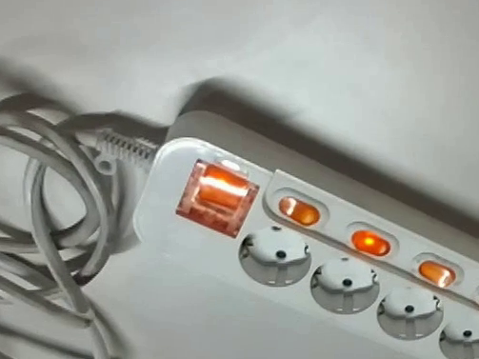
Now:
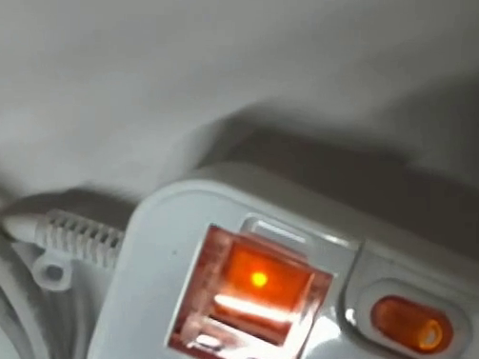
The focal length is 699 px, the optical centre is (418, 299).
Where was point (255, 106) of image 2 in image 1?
[217, 78]
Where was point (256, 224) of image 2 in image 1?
[222, 161]
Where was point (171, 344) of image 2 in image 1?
[177, 212]
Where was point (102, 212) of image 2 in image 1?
[127, 128]
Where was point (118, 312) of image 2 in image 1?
[149, 196]
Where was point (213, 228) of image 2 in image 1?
[199, 160]
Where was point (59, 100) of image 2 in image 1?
[101, 64]
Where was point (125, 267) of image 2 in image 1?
[152, 174]
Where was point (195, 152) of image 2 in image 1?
[181, 99]
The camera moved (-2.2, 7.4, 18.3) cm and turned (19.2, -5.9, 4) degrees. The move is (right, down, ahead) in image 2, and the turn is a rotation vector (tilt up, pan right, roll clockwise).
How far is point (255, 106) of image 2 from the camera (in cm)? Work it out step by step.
Match in image 1: (217, 78)
Lens distortion: small
Corrected for the turn = (217, 78) rotated by (-19.2, 5.9, -4) degrees = (294, 332)
Parallax in y = 332 - 106 = 226 px
Pixels from centre = 332 - 299 = 33 px
Depth = (focal length × move down - pixels from centre × move ahead) / parallax = (699 × 7.4 - 33 × 18.3) / 226 = (5172.6 - 603.9) / 226 = 4568.7 / 226 = 20.2 cm
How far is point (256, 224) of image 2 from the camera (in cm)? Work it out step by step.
Match in image 1: (222, 161)
Lens distortion: small
Corrected for the turn = (222, 161) rotated by (-19.2, 5.9, -4) degrees = (299, 409)
Parallax in y = 409 - 224 = 185 px
Pixels from centre = 409 - 299 = 110 px
Depth = (focal length × move down - pixels from centre × move ahead) / parallax = (699 × 7.4 - 110 × 18.3) / 185 = (5172.6 - 2013) / 185 = 3159.6 / 185 = 17.1 cm
